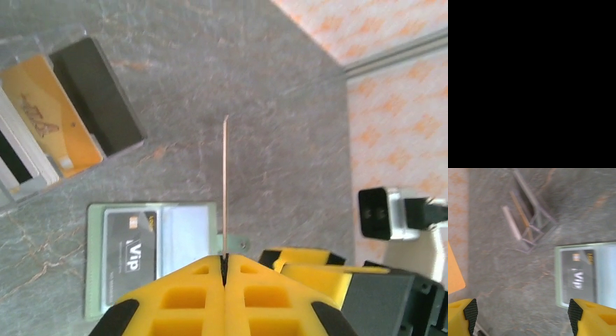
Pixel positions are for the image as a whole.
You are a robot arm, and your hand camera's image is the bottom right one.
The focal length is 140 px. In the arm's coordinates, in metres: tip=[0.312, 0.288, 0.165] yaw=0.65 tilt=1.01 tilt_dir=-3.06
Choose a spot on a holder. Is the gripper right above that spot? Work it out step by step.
Holder: pixel (558, 275)
Where the gripper would land: (610, 280)
Error right in the picture ≈ -0.084 m
Error up in the picture ≈ -0.003 m
Picture right, in the arm's axes = (cos(yaw), sin(yaw)) = (cos(0.65), sin(0.65)) = (0.796, 0.605)
Picture up, in the arm's axes = (-sin(yaw), cos(yaw)) = (-0.605, 0.796)
Move = error right · picture right + error up · picture up = -0.084 · (0.796, 0.605) + (-0.003) · (-0.605, 0.796) = (-0.065, -0.053) m
Target = tip + move = (0.312, 0.288) + (-0.065, -0.053) = (0.247, 0.235) m
Length of the move = √((-0.065)² + (-0.053)²) = 0.084 m
Lined up (within 0.02 m)? 0.084 ≥ 0.02, so no
